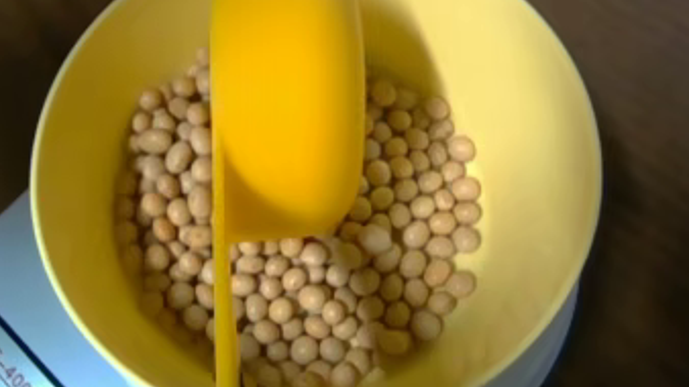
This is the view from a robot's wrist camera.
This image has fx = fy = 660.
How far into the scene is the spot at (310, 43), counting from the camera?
4.8 in
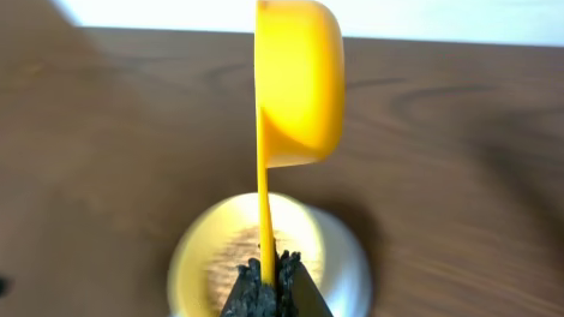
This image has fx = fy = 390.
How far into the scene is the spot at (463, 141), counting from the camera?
15.0 in
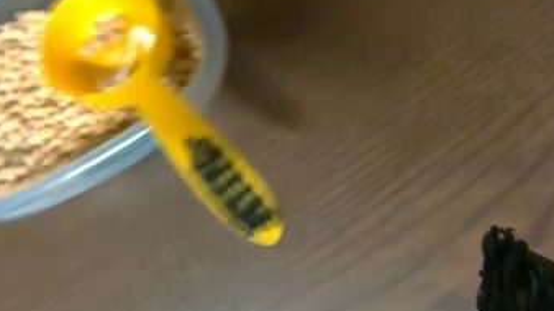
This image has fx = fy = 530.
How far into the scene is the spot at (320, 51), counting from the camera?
11.8 in
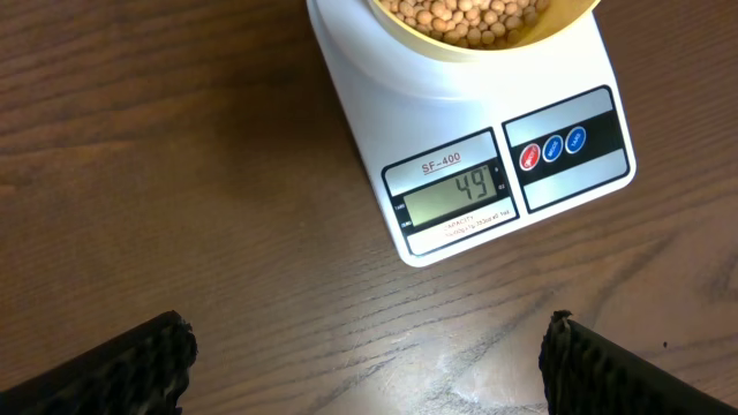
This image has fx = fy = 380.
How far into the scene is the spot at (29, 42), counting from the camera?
8.5 in
